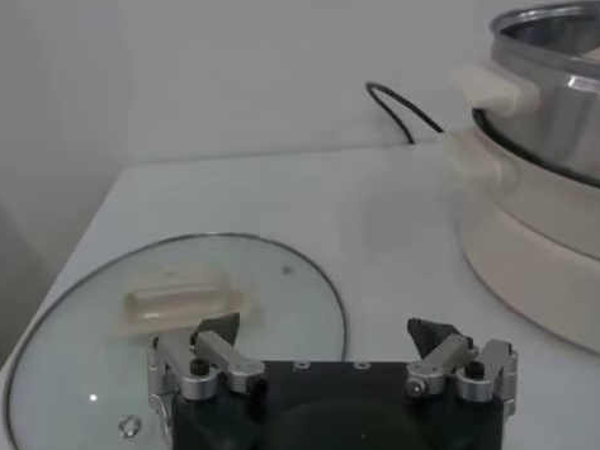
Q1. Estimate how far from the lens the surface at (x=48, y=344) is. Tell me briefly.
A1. Along the camera's viewing axis, the surface at (x=48, y=344) is 14.1 inches out.

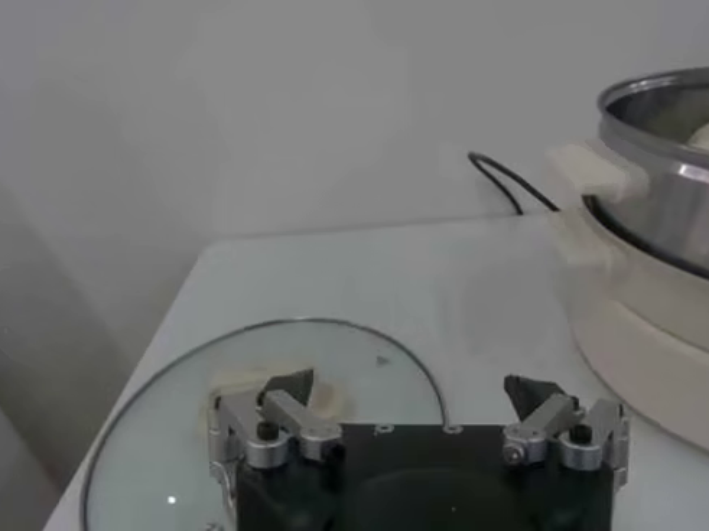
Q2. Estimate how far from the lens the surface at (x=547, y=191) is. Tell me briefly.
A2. Along the camera's viewing axis, the surface at (x=547, y=191) is 26.1 inches out.

